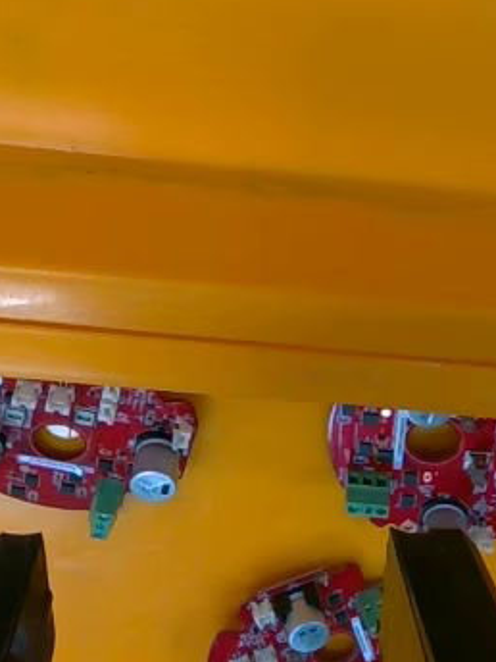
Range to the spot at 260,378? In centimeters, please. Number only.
19.4

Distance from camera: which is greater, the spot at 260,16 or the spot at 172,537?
spot at 172,537

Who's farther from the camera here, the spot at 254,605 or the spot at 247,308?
spot at 254,605

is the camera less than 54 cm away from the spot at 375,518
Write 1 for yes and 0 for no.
1

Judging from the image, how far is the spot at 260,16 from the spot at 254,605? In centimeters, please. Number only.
22.3

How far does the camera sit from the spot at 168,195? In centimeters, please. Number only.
21.5

